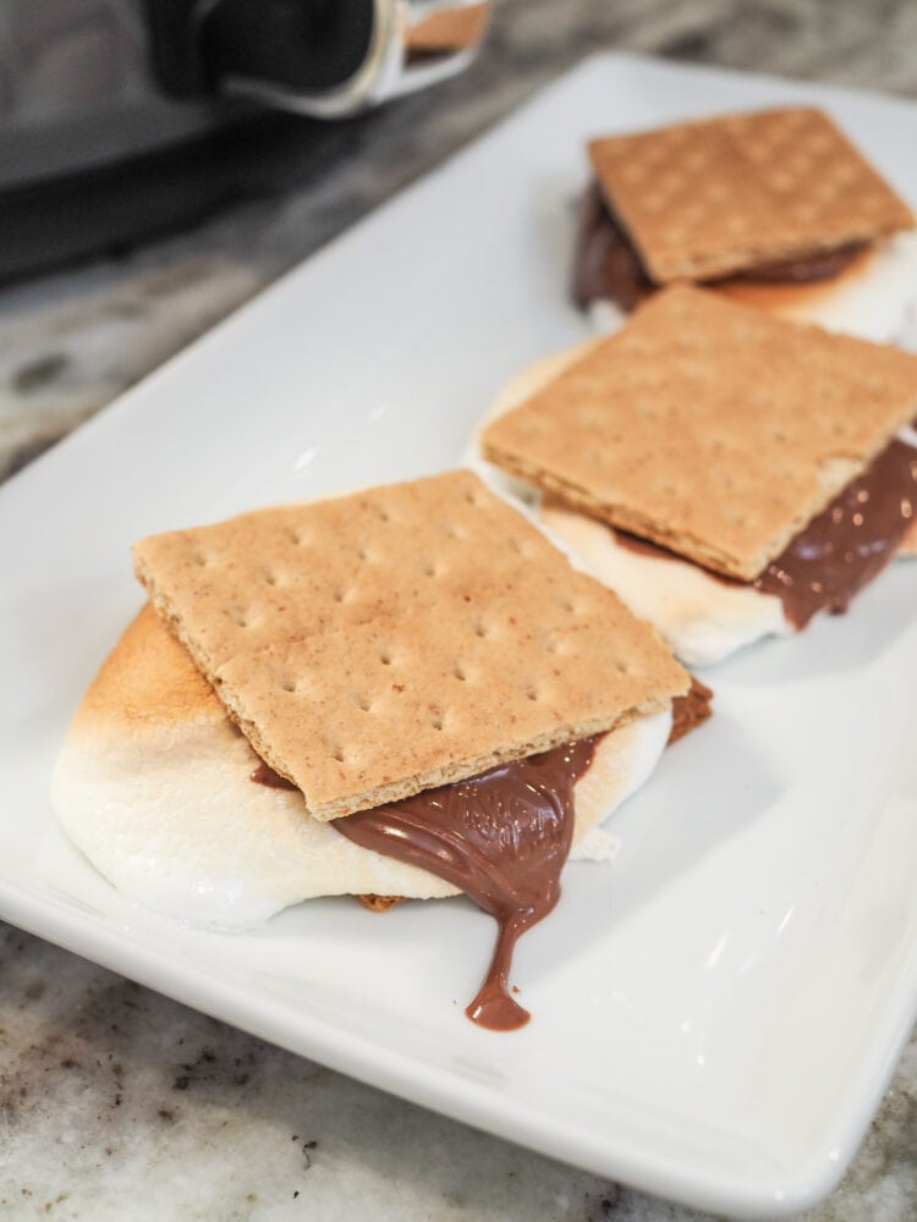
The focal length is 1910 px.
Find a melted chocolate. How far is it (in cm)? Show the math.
Location: (631, 278)
Edge pixels: (575, 256), (844, 270)
Apparent size = sqrt((844 - 575)**2 + (270 - 256)**2) = 269 px
Physical size ~ 5.2 cm
Distance = focal length * physical size / apparent size = 1910 * 5.2 / 269 = 36.9 cm
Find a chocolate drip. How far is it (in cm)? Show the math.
Location: (490, 851)
Edge pixels: (483, 1024), (495, 768)
Apparent size = sqrt((495 - 483)**2 + (1024 - 768)**2) = 256 px
Physical size ~ 3.3 cm
Distance = focal length * physical size / apparent size = 1910 * 3.3 / 256 = 24.6 cm
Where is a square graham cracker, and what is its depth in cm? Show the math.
Location: (404, 637)
Edge pixels: (154, 603), (687, 681)
Apparent size = sqrt((687 - 154)**2 + (681 - 603)**2) = 539 px
Physical size ~ 7.3 cm
Distance = focal length * physical size / apparent size = 1910 * 7.3 / 539 = 25.9 cm
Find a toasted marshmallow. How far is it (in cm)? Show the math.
Location: (232, 823)
Edge pixels: (56, 783), (609, 842)
Apparent size = sqrt((609 - 56)**2 + (842 - 783)**2) = 556 px
Physical size ~ 7.2 cm
Distance = focal length * physical size / apparent size = 1910 * 7.2 / 556 = 24.7 cm
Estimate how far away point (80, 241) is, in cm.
33.5
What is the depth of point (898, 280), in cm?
36.8
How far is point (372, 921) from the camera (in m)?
0.246
